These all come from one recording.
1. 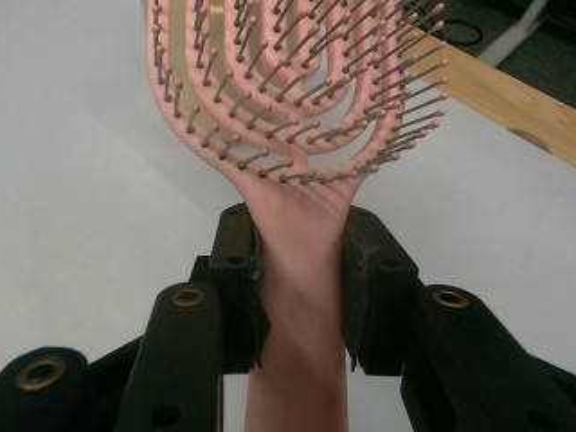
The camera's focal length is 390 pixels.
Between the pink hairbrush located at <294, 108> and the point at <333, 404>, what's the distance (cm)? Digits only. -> 6.7
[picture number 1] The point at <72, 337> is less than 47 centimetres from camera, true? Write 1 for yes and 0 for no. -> 1
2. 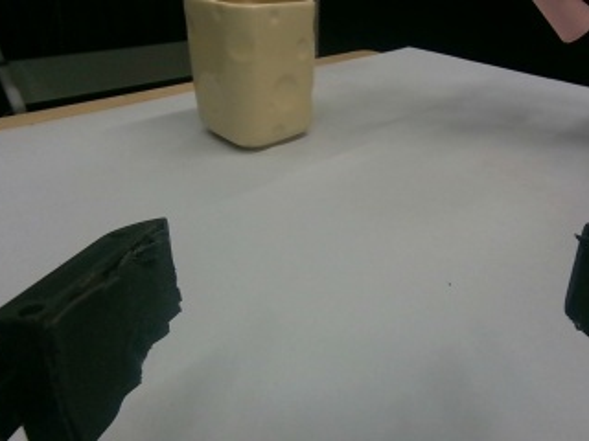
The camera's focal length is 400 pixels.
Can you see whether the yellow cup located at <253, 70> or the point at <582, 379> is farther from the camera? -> yellow cup located at <253, 70>
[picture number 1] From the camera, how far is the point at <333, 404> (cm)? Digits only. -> 9.1
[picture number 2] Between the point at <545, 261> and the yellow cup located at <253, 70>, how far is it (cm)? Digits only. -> 24.1
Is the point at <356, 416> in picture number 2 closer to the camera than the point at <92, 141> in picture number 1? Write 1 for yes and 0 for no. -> 1
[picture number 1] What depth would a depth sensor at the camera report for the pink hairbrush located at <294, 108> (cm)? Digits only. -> 8.4
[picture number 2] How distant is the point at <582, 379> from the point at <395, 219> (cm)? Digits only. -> 13.5
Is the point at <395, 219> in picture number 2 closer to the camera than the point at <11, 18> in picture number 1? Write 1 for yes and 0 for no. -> 1
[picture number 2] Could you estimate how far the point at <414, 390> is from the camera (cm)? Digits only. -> 16.0
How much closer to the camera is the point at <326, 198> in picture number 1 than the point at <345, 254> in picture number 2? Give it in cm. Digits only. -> 14.1
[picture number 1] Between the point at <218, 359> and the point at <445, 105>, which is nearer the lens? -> point at <218, 359>
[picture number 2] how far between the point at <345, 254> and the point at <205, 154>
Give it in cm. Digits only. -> 16.8
